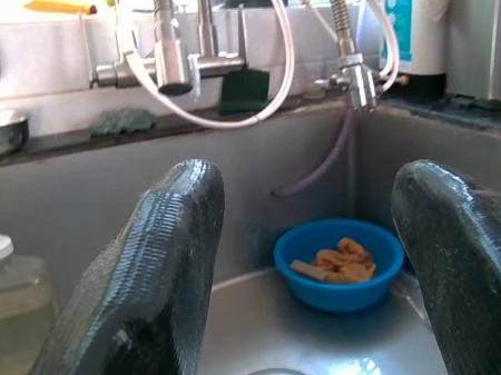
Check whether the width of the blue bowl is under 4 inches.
No
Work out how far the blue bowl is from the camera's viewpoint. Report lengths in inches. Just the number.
24.3
